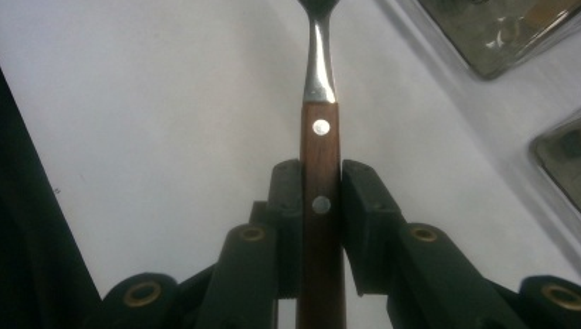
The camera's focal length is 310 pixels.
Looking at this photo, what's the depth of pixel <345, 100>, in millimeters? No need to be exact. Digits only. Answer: 183
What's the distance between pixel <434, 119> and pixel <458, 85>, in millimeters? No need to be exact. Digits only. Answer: 29
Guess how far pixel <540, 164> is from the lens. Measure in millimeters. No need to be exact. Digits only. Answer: 173
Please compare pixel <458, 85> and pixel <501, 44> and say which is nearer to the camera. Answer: pixel <501, 44>
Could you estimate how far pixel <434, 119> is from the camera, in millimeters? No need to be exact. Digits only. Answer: 182
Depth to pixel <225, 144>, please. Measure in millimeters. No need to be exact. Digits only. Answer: 174
